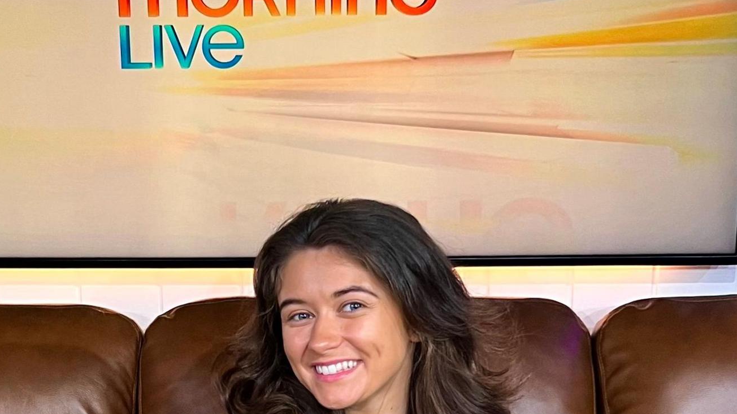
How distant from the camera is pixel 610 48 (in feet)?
5.78

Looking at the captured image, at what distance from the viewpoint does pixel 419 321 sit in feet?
4.05

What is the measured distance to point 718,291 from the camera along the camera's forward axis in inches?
74.4

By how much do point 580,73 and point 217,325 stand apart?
0.86m

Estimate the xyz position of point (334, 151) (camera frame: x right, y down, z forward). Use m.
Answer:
(-0.07, -0.11, 1.77)

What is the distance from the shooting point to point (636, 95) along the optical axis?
5.83 ft

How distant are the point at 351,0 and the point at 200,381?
78 centimetres

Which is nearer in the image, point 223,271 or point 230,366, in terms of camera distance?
point 230,366

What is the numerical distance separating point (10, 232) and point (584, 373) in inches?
45.8

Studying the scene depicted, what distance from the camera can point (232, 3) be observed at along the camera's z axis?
67.3 inches

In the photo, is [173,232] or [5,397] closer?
[5,397]

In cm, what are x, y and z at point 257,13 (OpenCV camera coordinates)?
(-22, -38, 172)

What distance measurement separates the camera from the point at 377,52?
1.74m

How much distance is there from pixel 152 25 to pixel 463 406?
3.13 ft

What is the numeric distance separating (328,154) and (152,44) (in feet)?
1.33

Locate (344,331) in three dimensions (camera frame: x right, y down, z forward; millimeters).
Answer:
(-33, 169, 1181)

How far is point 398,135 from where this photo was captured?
1.77 metres

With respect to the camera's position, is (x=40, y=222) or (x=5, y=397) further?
(x=40, y=222)

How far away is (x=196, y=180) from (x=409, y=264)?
27.5 inches

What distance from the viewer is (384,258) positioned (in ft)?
3.94

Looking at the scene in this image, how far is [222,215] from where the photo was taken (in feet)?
5.83
